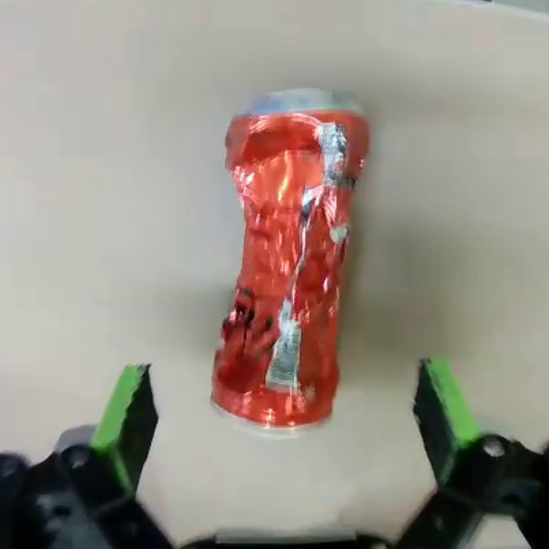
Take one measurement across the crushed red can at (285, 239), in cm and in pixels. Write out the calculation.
Physical span ≈ 12.1 cm
Endpoints: (264, 427), (302, 99)
Span in the image = √((302 - 264)² + (427 - 99)²) = 330 px
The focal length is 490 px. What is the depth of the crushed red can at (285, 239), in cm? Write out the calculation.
Distance = focal length · physical span / span in the image = 490 · 12.1 / 330 = 18.0 cm
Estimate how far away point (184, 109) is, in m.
0.222
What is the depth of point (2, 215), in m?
0.245
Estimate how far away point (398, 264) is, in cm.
21.2
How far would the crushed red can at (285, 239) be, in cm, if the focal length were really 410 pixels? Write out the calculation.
Distance = focal length · physical span / span in the image = 410 · 12.1 / 330 = 15.0 cm
